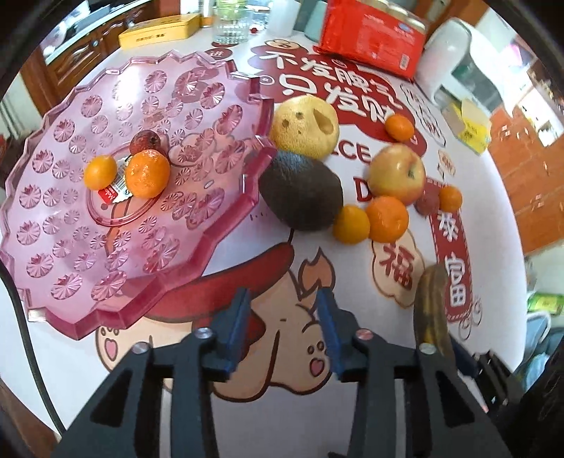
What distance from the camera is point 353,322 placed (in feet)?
0.291

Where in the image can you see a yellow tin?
(159, 29)

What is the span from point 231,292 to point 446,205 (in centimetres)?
28.4

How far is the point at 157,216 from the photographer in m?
0.155

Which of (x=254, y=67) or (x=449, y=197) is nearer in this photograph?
(x=449, y=197)

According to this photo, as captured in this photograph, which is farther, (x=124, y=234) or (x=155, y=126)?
(x=155, y=126)

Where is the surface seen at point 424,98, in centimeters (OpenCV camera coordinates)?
(38.0, -37.1, 38.9)

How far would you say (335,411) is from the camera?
0.469ft

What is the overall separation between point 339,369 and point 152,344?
0.142 meters

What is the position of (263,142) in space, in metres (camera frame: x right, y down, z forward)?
(-0.011, -0.060, 0.125)

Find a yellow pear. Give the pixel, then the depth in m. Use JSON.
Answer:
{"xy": [305, 126], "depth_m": 0.160}

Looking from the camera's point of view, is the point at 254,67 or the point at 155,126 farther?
the point at 254,67

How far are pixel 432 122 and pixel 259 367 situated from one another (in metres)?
0.543

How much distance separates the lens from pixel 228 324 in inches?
3.24

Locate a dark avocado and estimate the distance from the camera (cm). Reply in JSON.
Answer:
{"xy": [301, 192], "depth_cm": 14.6}

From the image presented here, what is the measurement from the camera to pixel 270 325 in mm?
159

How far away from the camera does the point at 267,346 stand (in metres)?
0.153

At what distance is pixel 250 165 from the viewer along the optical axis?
0.393ft

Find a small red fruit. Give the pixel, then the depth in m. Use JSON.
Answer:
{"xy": [145, 141], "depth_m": 0.150}

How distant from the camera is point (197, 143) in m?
0.177

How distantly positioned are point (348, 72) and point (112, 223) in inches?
18.05
